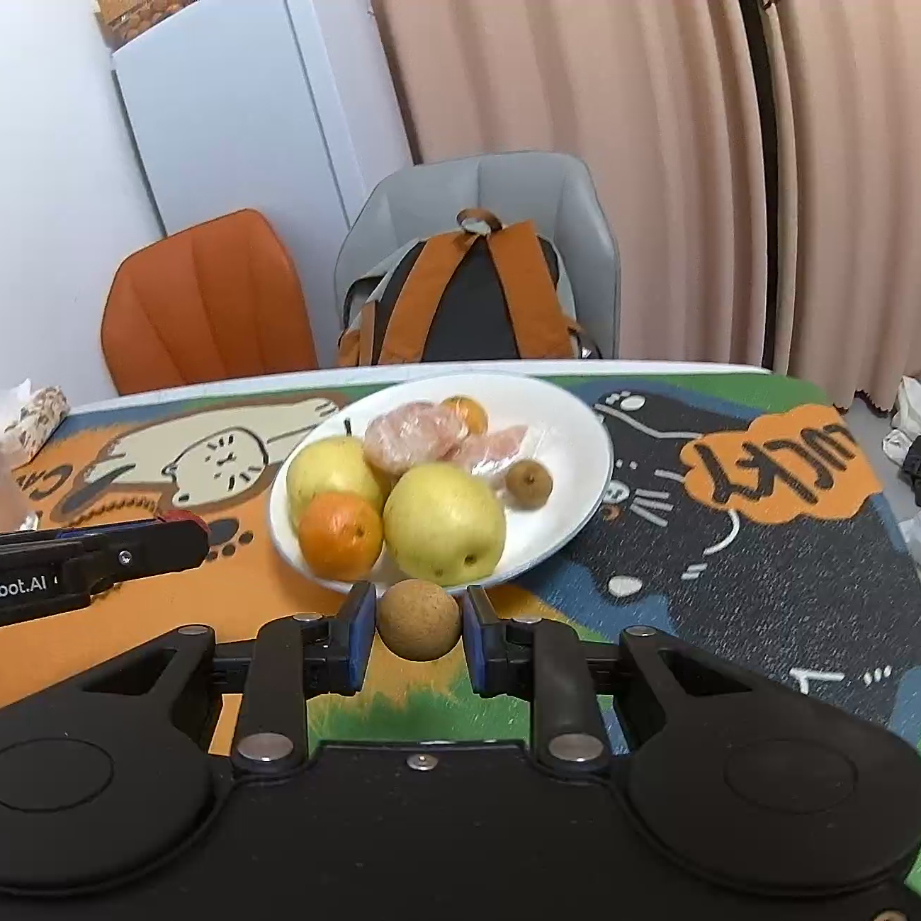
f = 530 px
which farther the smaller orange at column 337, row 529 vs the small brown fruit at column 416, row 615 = smaller orange
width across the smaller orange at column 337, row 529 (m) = 0.041
